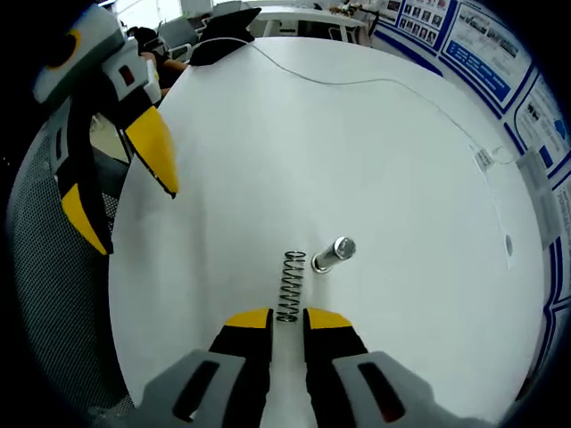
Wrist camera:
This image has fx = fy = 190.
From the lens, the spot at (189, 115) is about 20.5 centimetres away.
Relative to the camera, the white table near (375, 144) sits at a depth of 19.3 centimetres.
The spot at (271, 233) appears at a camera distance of 14.9 centimetres.
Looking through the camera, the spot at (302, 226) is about 15.2 centimetres away.
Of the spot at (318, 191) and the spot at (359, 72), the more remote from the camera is the spot at (359, 72).
